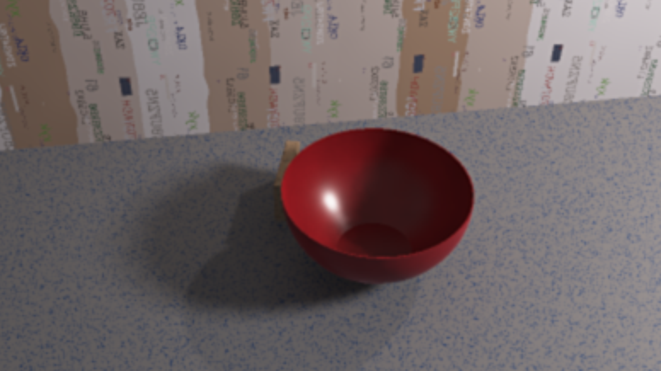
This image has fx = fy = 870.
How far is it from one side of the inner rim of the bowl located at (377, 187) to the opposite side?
188mm
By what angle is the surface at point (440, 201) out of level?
55 degrees
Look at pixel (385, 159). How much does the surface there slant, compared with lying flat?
66 degrees
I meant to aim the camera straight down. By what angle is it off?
48 degrees
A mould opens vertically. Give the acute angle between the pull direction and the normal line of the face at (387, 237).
0 degrees
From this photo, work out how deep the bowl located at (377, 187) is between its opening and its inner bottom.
87mm
